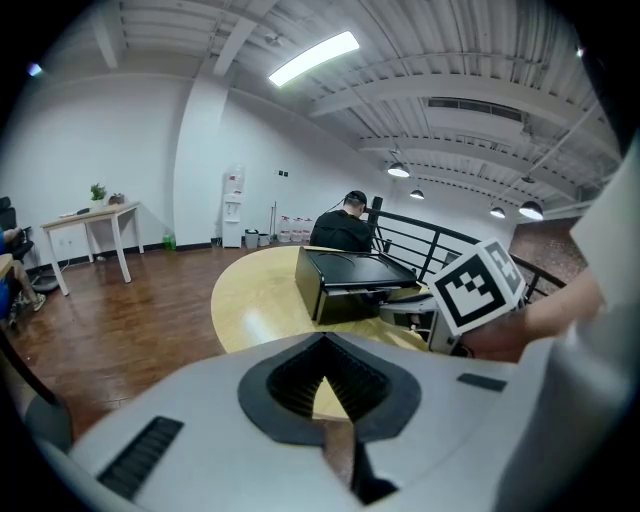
Seen from the camera, the spot at pixel (218,220) lies at a depth of 2.17 metres.
Of the box located at (345,281) and the spot at pixel (190,283), the more distant from the viewpoint is the spot at pixel (190,283).
The depth offset of the spot at pixel (328,289) relative to the spot at pixel (438,313) is 0.10 metres.
A straight line from the spot at pixel (280,229) to the box located at (345,281) would be 2.94 metres long.
The spot at pixel (342,158) and the spot at pixel (192,279) differ in depth, and the closer of them is the spot at pixel (192,279).
From the lens, the spot at pixel (280,229) is about 2.97 metres away.
